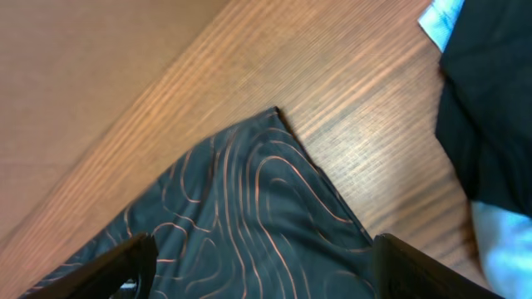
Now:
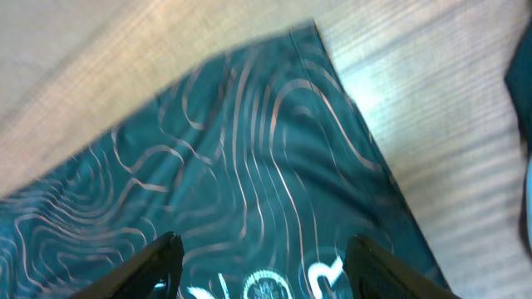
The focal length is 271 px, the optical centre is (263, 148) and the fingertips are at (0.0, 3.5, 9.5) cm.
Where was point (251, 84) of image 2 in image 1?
[233, 161]
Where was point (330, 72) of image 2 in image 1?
[295, 146]
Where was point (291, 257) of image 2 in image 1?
out of view
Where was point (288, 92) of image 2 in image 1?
[264, 166]
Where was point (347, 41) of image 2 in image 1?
[306, 118]
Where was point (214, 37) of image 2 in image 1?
[201, 125]
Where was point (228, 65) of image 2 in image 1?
[212, 146]
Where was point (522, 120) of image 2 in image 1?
[457, 168]
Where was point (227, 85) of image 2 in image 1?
[214, 164]
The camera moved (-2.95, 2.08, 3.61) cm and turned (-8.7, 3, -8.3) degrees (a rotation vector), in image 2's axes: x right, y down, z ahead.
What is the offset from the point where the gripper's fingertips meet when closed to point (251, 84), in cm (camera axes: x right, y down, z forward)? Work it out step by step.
Same point in image 1: (233, 161)
Lens distortion: small
Without the rotation = (233, 161) rotated by (8.7, -3, 8.3) degrees = (220, 114)
Disparity in x = 220 − 251 = -31 px
Pixels from centre = 220 − 263 = -43 px
Depth = (focal length × move right − pixels from centre × move ahead) / disparity = (271 × (-2.95) − (-43) × 3.61) / (-31) = (-799.45 − (-155.23)) / (-31) = -644.22 / (-31) = 20.8 cm
Right of the camera = (x − centre x) × depth / focal length = (251 − 263) × 20.8 / 271 = -0.9 cm
Down from the camera = (y − centre y) × depth / focal length = (84 − 148) × 20.8 / 271 = -4.9 cm
Offset = (right, down, depth) − fingertips = (-0.9, -4.9, 20.8) − (0.0, 3.5, 9.5) = (-0.9, -8.4, 11.3) cm
Between the fingers? no
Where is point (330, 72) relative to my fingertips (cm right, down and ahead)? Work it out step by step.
Same point in image 1: (295, 146)
Lens distortion: small
Without the rotation = (295, 146) rotated by (8.7, -3, 8.3) degrees = (284, 108)
Disparity in x = 284 − 330 = -46 px
Pixels from centre = 284 − 263 = 21 px
Depth = (focal length × move right − pixels from centre × move ahead) / disparity = (271 × (-2.95) − 21 × 3.61) / (-46) = (-799.45 − 75.81) / (-46) = -875.26 / (-46) = 19.0 cm
Right of the camera = (x − centre x) × depth / focal length = (330 − 263) × 19.0 / 271 = 4.7 cm
Down from the camera = (y − centre y) × depth / focal length = (72 − 148) × 19.0 / 271 = -5.3 cm
Offset = (right, down, depth) − fingertips = (4.7, -5.3, 19.0) − (0.0, 3.5, 9.5) = (4.7, -8.8, 9.5) cm
Between the fingers? no
